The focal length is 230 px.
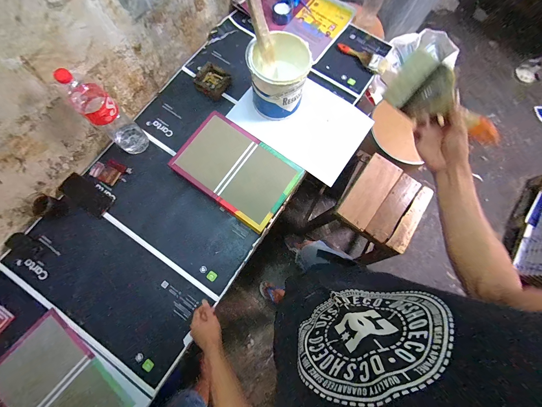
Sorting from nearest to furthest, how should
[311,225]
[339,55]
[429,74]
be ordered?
[429,74]
[339,55]
[311,225]

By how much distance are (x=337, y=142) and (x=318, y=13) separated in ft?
1.966

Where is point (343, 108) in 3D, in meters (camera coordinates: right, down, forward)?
(0.270, -0.356, 0.865)

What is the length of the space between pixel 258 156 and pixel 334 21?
67.1cm

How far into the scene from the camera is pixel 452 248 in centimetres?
44.4

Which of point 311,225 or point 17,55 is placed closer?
point 17,55

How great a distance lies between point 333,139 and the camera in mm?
880

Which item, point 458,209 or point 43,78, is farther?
point 43,78

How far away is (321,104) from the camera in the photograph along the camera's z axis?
0.877 metres

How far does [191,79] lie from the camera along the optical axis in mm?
874

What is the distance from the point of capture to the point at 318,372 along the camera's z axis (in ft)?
0.890

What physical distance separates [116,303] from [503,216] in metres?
2.362

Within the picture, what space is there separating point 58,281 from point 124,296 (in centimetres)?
21.6

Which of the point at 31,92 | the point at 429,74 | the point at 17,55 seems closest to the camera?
the point at 429,74

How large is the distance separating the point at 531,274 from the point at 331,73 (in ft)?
5.765

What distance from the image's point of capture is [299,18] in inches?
38.84

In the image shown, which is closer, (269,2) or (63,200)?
(63,200)

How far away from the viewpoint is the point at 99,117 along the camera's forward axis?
2.023ft

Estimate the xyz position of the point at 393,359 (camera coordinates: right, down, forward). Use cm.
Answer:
(12.9, 16.4, 24.4)

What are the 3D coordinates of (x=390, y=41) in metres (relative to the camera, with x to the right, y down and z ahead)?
(0.744, -1.011, 1.444)

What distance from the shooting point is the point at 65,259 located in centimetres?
74.3

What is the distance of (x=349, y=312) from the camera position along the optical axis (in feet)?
1.141

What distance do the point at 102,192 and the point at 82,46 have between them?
0.419 metres
